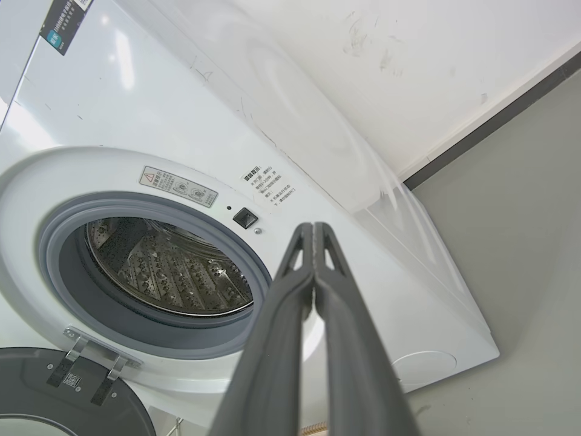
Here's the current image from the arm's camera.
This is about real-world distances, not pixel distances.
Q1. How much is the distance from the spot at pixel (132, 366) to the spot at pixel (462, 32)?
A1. roughly 1.046 metres

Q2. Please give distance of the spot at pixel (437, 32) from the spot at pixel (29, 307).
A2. roughly 1.022 metres

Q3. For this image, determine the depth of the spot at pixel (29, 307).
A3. roughly 0.492 metres

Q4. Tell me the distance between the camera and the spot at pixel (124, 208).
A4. roughly 0.361 metres

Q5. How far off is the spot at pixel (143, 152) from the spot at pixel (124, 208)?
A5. roughly 0.097 metres

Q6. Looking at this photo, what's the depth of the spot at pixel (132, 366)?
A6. roughly 0.567 metres

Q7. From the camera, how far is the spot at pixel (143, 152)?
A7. roughly 0.298 metres

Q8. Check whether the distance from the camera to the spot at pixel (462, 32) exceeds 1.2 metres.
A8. no

